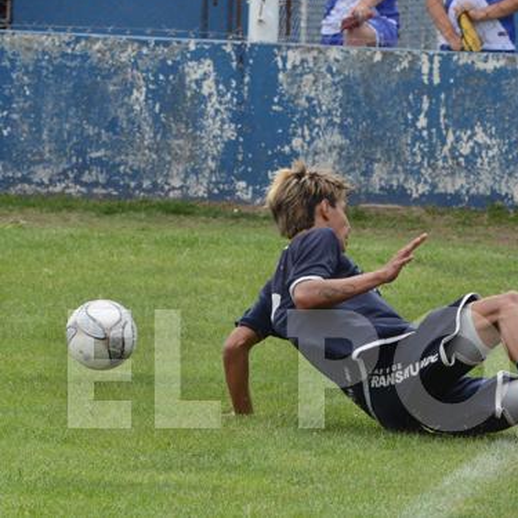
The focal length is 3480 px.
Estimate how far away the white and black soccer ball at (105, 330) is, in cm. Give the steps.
Edge pixels: (65, 335), (137, 335)
Real size ≈ 27.3 cm
Apparent size = 137 − 65 = 72 px
Depth = focal length × real size ÷ apparent size = 3480 × 27.3 ÷ 72 = 1319.5 cm
